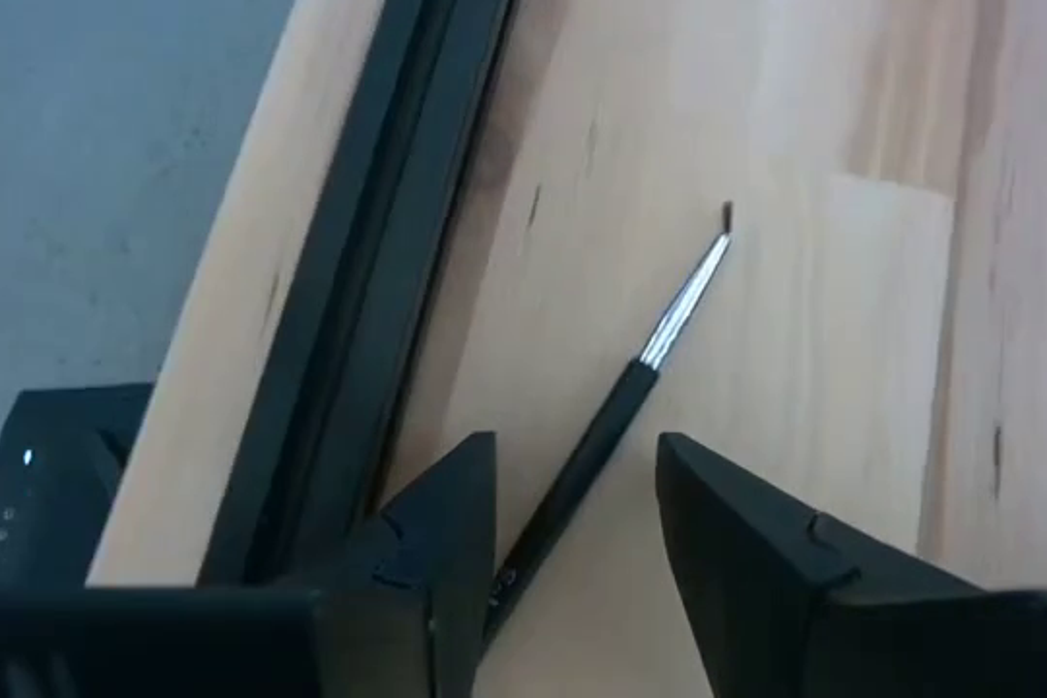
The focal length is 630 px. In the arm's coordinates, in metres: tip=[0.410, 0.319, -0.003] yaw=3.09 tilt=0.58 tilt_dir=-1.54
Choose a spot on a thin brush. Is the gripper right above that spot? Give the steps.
Thin brush: at (646, 379)
Going straight down, the gripper lands at: (581, 464)
Offset right in the image ≈ 0.012 m
Offset up in the image ≈ 0.015 m
Image right, in the arm's axes = (cos(yaw), sin(yaw)) = (cos(3.09), sin(3.09)) = (-0.999, 0.052)
Image up, in the arm's axes = (-sin(yaw), cos(yaw)) = (-0.052, -0.999)
Move = offset right × image right + offset up × image up = 0.012 × (-0.999, 0.052) + 0.015 × (-0.052, -0.999) = (-0.013, -0.014) m
Goal = tip + move = (0.410, 0.319) + (-0.013, -0.014) = (0.397, 0.305) m
Length of the move = √((-0.013)² + (-0.014)²) = 0.019 m
Lined up (within 0.02 m)? 0.019 < 0.02, so yes
